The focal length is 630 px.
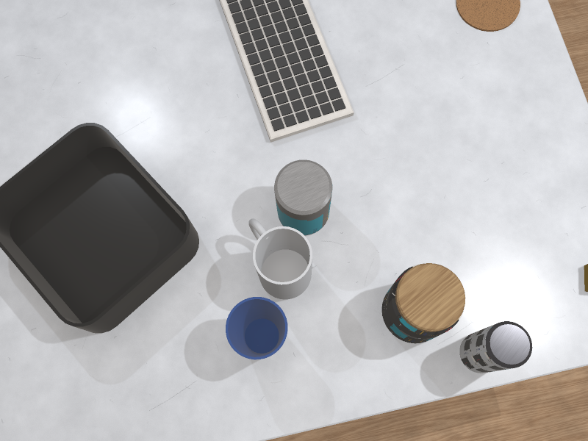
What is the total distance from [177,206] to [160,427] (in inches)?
11.41

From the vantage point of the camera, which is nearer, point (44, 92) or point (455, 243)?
point (455, 243)

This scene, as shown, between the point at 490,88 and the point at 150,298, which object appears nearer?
the point at 150,298

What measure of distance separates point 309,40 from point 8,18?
18.80 inches

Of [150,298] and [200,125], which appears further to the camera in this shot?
[200,125]

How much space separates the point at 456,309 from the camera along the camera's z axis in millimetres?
737

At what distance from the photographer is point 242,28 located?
0.971m

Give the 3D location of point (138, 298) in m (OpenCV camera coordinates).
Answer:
(-0.207, 0.104, 0.845)

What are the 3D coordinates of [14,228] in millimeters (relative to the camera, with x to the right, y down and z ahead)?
(-398, 12, 903)

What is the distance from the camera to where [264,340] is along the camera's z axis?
853mm

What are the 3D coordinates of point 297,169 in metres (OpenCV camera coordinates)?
(0.004, -0.065, 0.807)

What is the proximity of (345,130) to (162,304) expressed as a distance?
0.364 meters

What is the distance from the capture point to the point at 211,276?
0.882m

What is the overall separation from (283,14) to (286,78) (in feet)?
0.361

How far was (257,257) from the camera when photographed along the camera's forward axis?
31.75 inches

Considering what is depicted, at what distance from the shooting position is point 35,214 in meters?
0.908

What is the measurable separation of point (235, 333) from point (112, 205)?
271 millimetres

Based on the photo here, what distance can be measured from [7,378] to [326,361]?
1.402 ft

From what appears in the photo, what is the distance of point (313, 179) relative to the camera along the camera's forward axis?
0.803 meters

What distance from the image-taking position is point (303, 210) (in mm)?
792

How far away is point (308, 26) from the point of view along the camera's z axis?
3.182 ft
